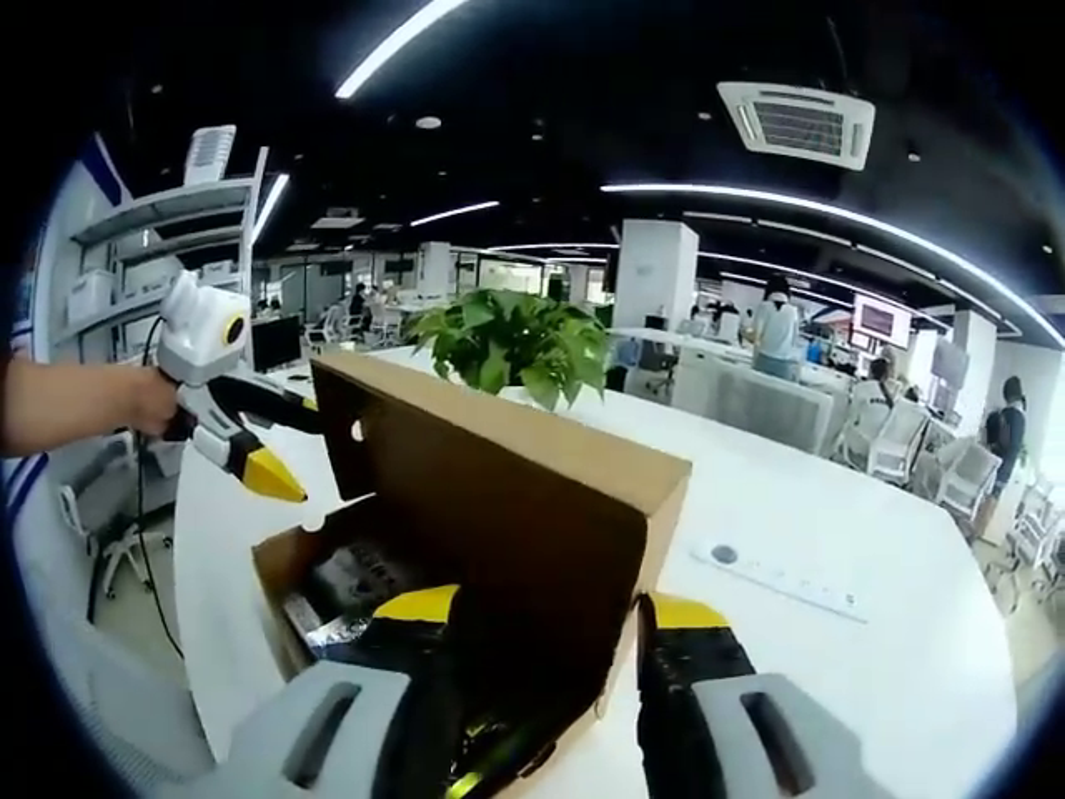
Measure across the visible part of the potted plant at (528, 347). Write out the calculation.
True size ≈ 35.0 cm
Edges: (421, 317), (605, 370)
Apparent size = √((605 − 421)² + (370 − 317)²) = 191 px
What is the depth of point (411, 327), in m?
0.588
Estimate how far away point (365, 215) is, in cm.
468.9
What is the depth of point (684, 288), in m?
5.134
